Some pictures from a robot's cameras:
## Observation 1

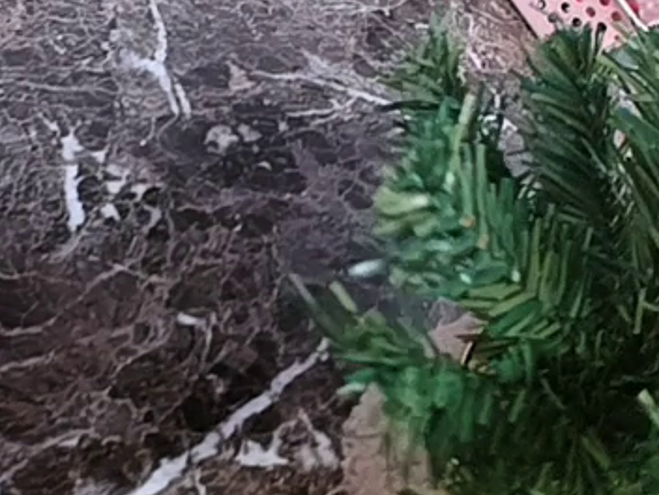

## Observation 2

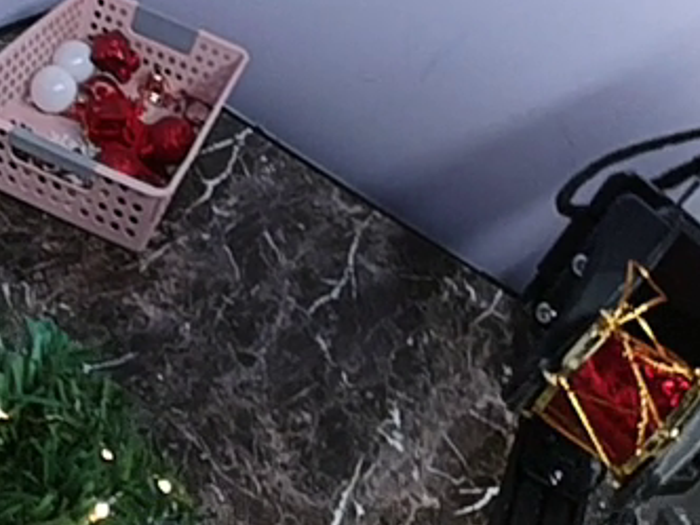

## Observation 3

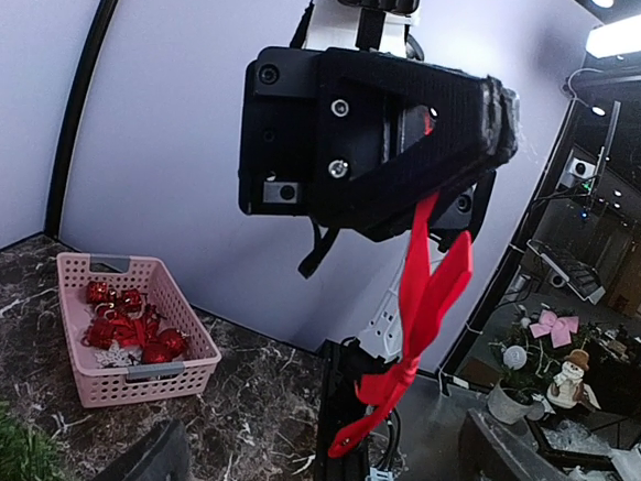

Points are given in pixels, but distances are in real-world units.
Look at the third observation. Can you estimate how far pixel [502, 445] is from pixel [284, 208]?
4.5 inches

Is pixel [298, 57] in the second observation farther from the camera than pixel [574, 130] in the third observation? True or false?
true

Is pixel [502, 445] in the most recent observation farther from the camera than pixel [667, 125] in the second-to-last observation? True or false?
false

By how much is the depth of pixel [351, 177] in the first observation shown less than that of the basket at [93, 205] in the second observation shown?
11.2 inches

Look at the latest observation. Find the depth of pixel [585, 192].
25.0 inches

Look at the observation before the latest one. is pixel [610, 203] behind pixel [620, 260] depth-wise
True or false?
true

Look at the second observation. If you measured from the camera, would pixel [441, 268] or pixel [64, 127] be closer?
pixel [64, 127]

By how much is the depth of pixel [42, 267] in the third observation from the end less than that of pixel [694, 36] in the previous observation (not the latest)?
17.8 inches

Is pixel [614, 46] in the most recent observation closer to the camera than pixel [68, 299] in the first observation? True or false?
false

